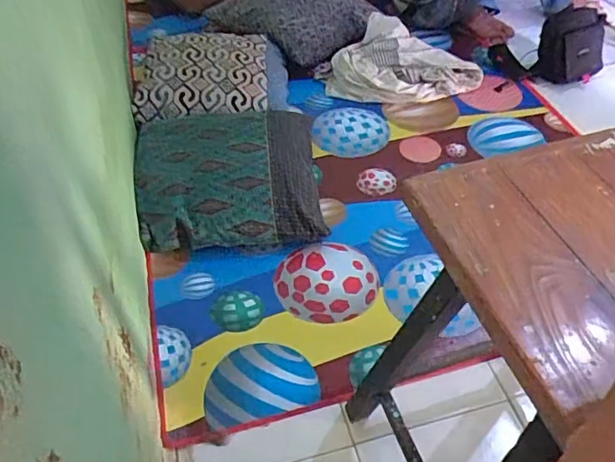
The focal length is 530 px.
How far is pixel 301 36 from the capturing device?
1677 mm

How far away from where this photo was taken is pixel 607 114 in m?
1.63

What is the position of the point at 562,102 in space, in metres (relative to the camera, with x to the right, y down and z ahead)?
(0.776, -0.391, 1.615)

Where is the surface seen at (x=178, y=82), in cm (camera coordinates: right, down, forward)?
(-36.1, -41.3, 147.7)

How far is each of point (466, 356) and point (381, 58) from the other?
0.99m

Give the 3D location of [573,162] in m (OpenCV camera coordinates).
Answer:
(0.291, -0.075, 0.580)

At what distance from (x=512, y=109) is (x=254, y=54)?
769mm

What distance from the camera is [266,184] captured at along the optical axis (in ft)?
3.91

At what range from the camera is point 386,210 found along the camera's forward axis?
4.151 feet

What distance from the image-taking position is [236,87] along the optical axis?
4.833 feet

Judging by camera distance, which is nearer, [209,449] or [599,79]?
[209,449]

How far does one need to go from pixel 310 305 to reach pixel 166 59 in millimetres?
907

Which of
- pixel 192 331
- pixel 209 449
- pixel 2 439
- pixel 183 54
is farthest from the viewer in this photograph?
pixel 183 54

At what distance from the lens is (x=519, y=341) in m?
0.44

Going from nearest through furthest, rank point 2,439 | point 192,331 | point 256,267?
1. point 2,439
2. point 192,331
3. point 256,267

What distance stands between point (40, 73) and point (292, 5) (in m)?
0.87

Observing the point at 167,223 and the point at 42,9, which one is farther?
the point at 167,223

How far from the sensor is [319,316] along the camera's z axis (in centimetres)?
108.7

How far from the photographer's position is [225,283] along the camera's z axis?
1134 mm

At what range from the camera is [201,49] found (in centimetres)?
155.9

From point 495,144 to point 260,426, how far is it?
3.128ft

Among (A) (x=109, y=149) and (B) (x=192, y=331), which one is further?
(A) (x=109, y=149)

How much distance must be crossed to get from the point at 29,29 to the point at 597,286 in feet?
3.51
